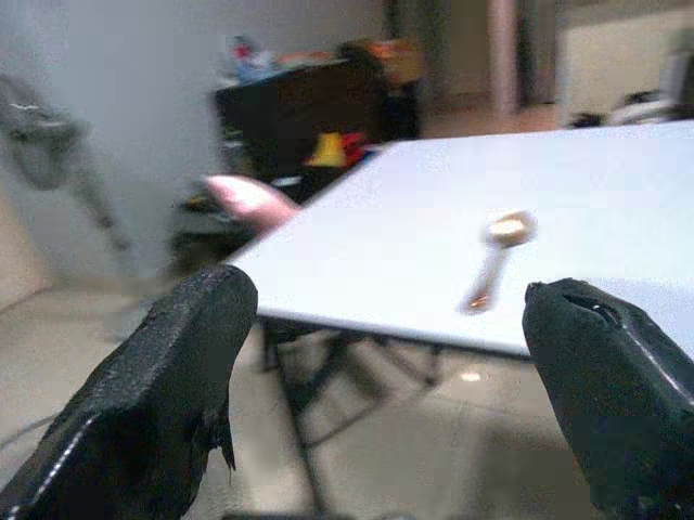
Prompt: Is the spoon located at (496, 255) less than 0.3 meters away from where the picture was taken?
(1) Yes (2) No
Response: (2)

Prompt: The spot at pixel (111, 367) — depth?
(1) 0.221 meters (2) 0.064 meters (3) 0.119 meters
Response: (2)

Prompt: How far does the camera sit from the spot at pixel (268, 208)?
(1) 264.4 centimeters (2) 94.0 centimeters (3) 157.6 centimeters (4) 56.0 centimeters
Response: (2)

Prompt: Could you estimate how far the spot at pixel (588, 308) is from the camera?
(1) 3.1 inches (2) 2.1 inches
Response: (1)

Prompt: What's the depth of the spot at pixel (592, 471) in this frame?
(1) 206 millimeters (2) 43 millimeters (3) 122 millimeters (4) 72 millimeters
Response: (4)

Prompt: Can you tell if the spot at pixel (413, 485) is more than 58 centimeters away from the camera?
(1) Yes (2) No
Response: (1)

